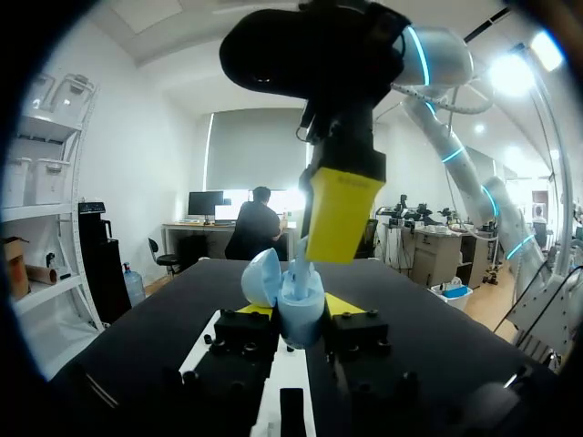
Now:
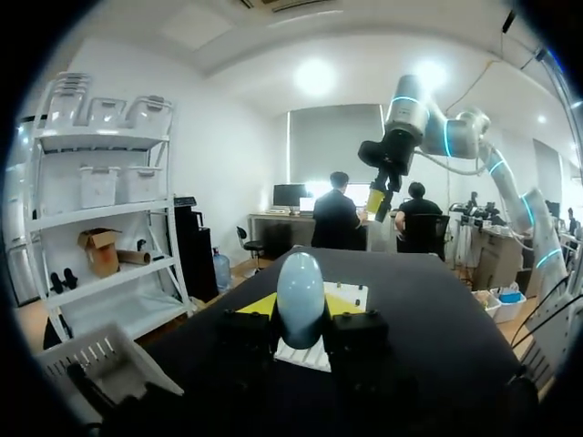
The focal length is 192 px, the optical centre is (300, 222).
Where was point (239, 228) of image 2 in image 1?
[150, 240]
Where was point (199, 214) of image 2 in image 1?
[107, 223]
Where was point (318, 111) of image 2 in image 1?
[242, 114]
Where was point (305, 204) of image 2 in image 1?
[221, 212]
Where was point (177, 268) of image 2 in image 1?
[85, 288]
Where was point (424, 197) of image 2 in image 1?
hidden
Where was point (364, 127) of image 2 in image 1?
[286, 134]
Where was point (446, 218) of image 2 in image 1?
[375, 221]
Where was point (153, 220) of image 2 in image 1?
[63, 230]
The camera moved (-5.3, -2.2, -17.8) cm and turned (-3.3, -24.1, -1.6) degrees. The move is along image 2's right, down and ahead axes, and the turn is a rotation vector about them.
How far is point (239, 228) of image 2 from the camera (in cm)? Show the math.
Match in image 1: (150, 240)
Lens distortion: too large to triangulate
Depth: about 208.1 cm
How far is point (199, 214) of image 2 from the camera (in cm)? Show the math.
Match in image 1: (107, 223)
Lens distortion: too large to triangulate
Depth: about 162.5 cm
